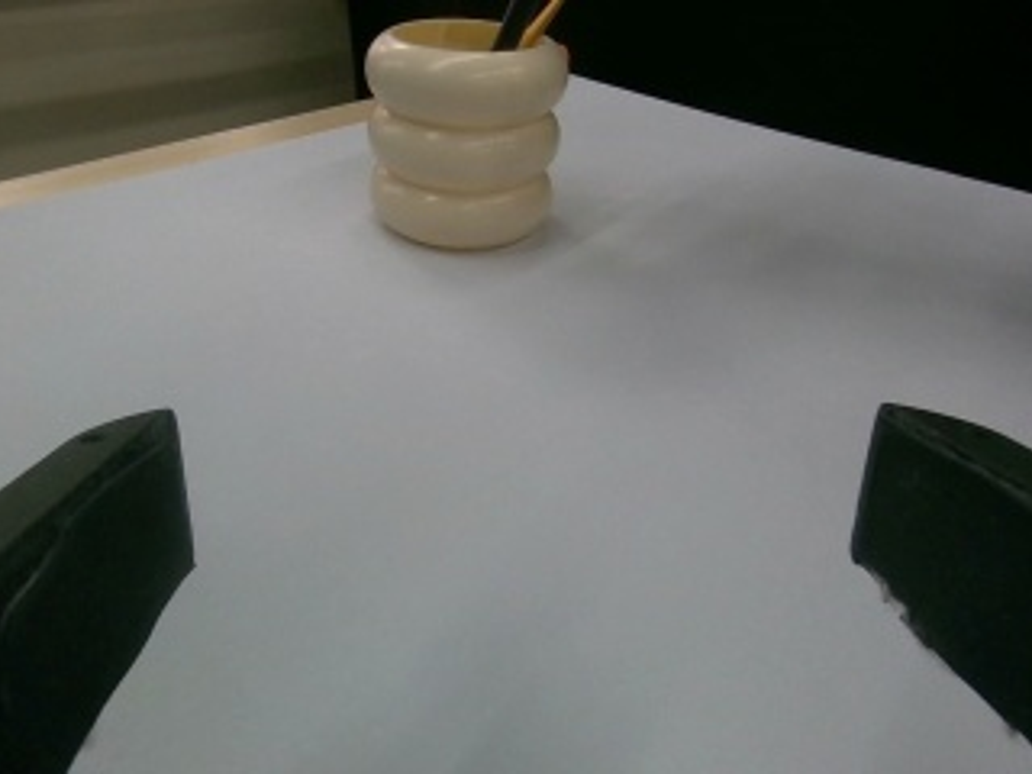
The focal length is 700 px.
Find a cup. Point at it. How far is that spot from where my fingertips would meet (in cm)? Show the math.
Where the fingertips would meet: pixel (511, 434), depth ≈ 11.4 cm
Cup: pixel (469, 137), depth ≈ 33.9 cm
Forward = object depth − fingertip depth = 33.9 − 11.4 = 22.5 cm
Right of the fingertips ≈ -0.1 cm
Down from the fingertips ≈ -12.9 cm
Distance = √(forward² + right² + down²) = √(22.5² + (-0.1)² + (-12.9)²) = 25.9 cm
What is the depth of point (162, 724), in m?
0.17
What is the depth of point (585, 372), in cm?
29.4
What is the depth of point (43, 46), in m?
1.34
